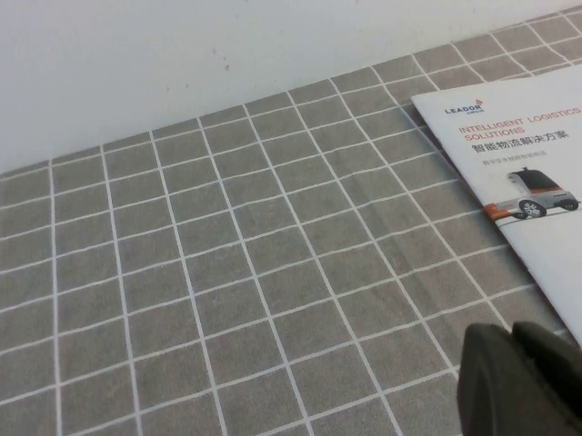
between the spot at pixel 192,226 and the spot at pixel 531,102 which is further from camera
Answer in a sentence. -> Of the two, the spot at pixel 192,226 and the spot at pixel 531,102, the farther is the spot at pixel 531,102.
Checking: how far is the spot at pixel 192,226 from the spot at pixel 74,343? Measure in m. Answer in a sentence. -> The Euclidean distance from the spot at pixel 192,226 to the spot at pixel 74,343 measures 0.14 meters.
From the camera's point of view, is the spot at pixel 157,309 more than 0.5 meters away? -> no
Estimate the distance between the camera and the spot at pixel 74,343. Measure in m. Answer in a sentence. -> The range from the camera to the spot at pixel 74,343 is 0.41 meters.
